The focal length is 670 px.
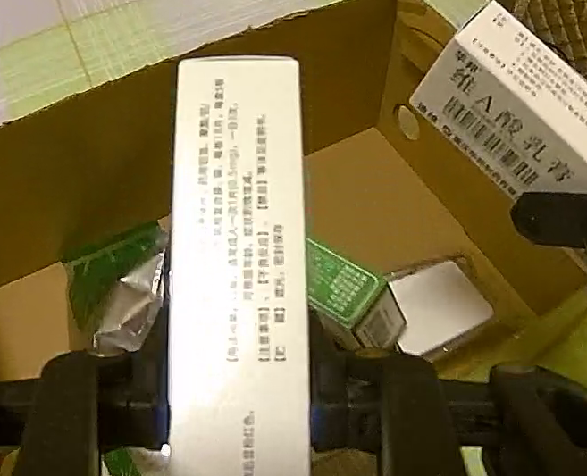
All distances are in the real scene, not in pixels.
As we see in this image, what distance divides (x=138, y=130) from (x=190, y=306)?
0.863 feet

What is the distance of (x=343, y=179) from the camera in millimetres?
457

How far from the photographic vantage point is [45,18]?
54.8cm

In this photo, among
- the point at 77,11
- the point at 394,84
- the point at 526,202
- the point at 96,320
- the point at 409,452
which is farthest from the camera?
the point at 77,11

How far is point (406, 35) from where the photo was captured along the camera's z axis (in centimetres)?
39.0

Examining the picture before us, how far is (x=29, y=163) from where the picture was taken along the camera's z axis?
32.9cm

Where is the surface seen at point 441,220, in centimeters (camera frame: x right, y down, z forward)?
(10.0, -1.1, 44.2)

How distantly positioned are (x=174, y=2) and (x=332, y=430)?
1.740ft

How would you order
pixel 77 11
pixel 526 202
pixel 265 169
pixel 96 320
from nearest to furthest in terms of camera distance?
pixel 265 169 → pixel 526 202 → pixel 96 320 → pixel 77 11

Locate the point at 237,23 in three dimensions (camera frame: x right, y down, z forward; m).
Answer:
(-0.047, -0.184, 0.550)

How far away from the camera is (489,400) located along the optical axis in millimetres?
96

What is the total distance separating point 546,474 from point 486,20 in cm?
15.4

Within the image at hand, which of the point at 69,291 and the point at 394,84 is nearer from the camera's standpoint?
the point at 69,291

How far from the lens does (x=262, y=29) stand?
13.76 inches

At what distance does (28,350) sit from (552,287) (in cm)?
31.2

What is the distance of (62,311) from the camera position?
1.273 feet

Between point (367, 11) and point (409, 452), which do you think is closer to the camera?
point (409, 452)

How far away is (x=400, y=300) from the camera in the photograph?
37.4cm

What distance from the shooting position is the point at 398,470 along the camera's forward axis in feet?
0.24

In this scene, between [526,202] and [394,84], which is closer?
[526,202]

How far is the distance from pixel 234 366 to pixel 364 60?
1.103ft

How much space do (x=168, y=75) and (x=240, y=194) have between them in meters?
0.24

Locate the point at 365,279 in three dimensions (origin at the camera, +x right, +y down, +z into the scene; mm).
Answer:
(34, 20, 314)
